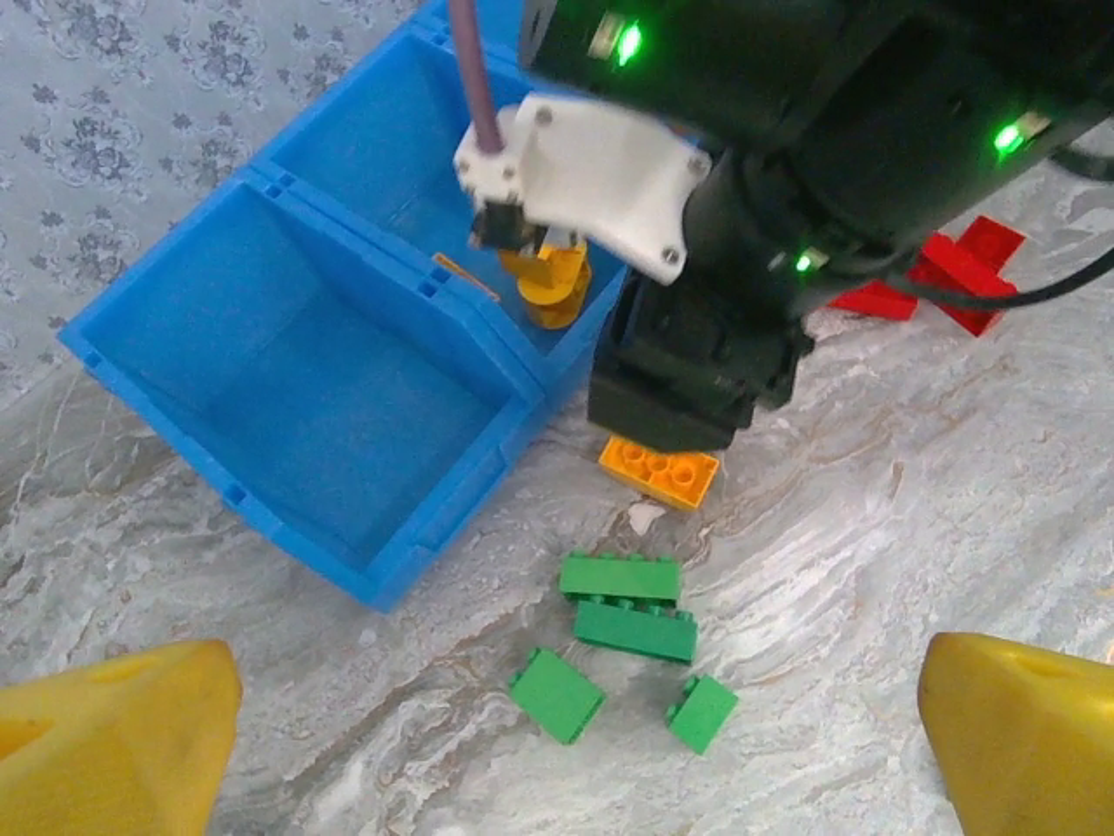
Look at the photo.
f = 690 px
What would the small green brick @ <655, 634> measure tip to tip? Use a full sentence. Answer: The real-world length of the small green brick @ <655, 634> comes to approximately 0.062 m.
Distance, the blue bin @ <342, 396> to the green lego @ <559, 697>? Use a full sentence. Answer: The green lego @ <559, 697> lies at a distance from the blue bin @ <342, 396> of about 0.256 m.
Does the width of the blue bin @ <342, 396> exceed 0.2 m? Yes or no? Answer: no
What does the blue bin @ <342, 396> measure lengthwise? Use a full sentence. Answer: The true length of the blue bin @ <342, 396>, not its pixel size, is 0.248 m.
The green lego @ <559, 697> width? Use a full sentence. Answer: The true width of the green lego @ <559, 697> is 0.041 m.
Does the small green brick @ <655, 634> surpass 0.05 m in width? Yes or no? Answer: no
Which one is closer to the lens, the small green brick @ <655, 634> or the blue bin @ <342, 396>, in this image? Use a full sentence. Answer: Of the small green brick @ <655, 634> and the blue bin @ <342, 396>, the shallower in depth is the small green brick.
